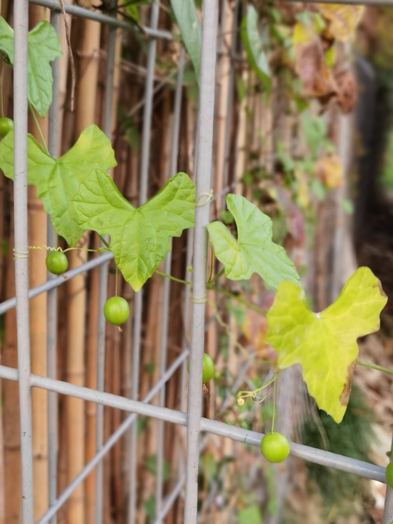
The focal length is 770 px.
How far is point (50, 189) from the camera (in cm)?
37.4
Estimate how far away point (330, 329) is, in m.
0.325
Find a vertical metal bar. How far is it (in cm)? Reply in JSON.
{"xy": [139, 295], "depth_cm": 53.4}
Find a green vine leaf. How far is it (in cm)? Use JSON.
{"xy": [326, 336], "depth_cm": 32.4}
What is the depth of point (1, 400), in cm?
46.8
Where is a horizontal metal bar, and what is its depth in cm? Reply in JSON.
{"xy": [299, 451], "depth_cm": 33.1}
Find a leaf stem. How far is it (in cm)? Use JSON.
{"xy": [236, 299], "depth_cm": 49.1}
